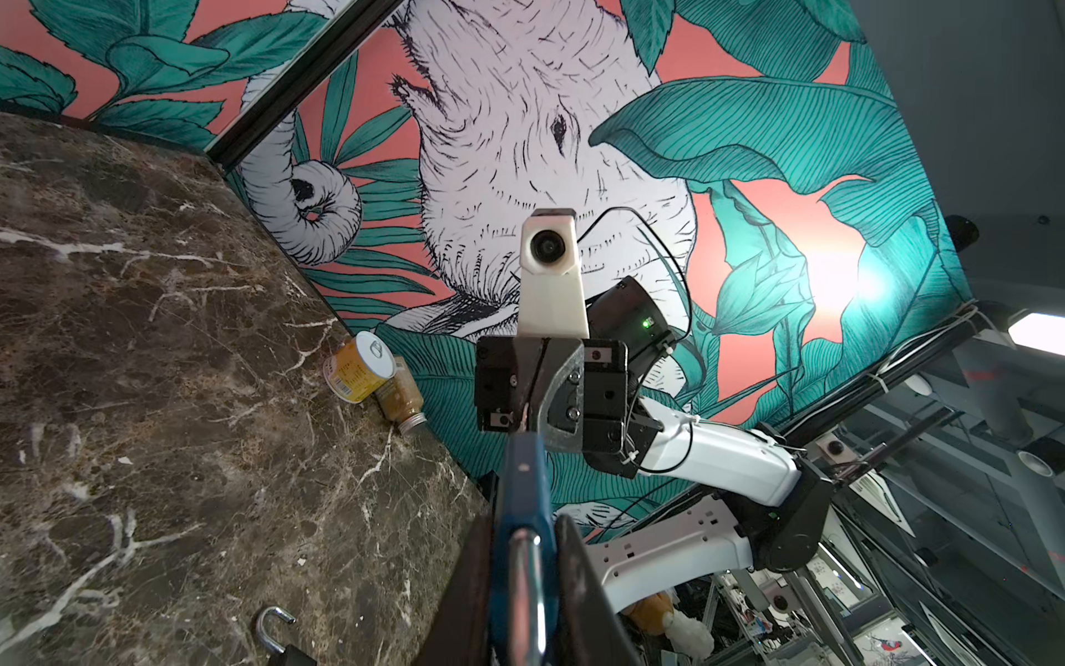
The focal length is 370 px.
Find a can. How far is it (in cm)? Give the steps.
Location: (360, 366)
Endpoints: (342, 347), (376, 388)
Size in the image = sqrt((376 - 342)^2 + (388 - 347)^2) = 53 px
Actual size ≈ 6.9 cm
Distance from the camera = focal length * actual size / size in the image = 370 * 6.9 / 53 = 48.2 cm
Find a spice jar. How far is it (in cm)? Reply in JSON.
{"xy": [401, 400], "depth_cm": 56.6}
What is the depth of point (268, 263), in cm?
55.1
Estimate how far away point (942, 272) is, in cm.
68.1
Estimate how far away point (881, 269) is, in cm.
68.0
